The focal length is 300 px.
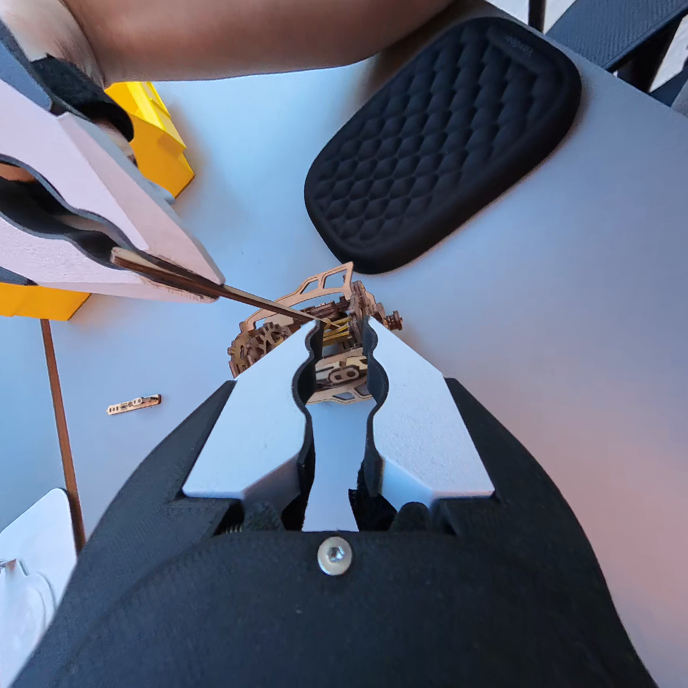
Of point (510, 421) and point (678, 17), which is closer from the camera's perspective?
point (510, 421)

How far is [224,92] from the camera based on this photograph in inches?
13.44

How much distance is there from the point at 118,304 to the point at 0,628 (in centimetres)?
38.2

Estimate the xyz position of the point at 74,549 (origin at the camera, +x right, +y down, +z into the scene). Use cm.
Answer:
(-28.0, 21.3, 30.9)

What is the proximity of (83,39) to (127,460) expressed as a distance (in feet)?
1.063

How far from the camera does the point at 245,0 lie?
18.1 centimetres

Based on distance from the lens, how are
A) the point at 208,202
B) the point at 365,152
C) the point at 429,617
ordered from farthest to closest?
1. the point at 208,202
2. the point at 365,152
3. the point at 429,617

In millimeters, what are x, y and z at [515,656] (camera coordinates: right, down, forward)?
(23, 42, 39)

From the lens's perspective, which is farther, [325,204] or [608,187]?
[325,204]

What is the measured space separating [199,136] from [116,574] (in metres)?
0.425

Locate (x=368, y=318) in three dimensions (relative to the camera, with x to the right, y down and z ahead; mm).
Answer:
(11, -11, 129)

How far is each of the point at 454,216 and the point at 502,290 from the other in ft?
0.190

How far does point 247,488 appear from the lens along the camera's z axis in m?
0.064

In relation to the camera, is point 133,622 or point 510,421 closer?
point 133,622

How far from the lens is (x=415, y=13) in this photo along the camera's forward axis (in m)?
0.217

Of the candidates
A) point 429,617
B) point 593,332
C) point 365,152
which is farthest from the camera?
point 365,152

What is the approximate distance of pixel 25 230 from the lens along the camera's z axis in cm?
10.4

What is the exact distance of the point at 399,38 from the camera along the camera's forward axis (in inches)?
9.15

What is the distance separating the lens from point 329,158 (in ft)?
0.782

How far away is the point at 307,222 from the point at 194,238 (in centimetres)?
16.1

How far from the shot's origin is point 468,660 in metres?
0.039

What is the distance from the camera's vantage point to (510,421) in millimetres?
173

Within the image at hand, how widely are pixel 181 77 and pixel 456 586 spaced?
300 millimetres
